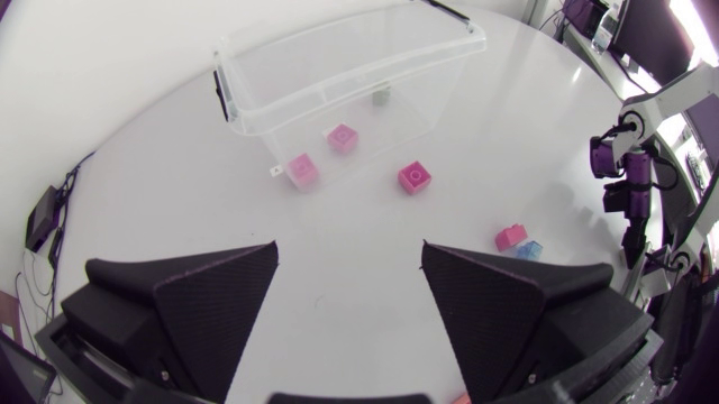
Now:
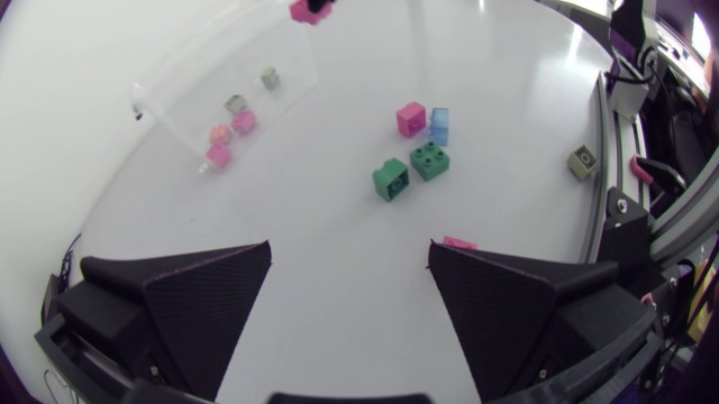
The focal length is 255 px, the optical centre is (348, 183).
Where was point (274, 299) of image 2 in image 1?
[338, 359]
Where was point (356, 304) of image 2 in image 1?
[408, 383]
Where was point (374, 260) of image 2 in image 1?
[434, 355]
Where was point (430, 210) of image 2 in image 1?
hidden
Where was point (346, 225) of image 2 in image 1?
[424, 318]
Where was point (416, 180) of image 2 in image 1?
hidden
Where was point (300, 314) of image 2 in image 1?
[359, 378]
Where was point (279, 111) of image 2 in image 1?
[386, 147]
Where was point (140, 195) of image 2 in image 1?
[182, 156]
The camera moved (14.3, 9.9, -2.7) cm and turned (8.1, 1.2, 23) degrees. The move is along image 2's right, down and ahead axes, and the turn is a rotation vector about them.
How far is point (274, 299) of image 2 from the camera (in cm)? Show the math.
In image 1: (338, 359)
Lens distortion: too large to triangulate
Estimated depth: about 23.2 cm
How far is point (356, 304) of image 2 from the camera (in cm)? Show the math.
In image 1: (408, 383)
Lens distortion: too large to triangulate
Estimated depth: about 21.2 cm
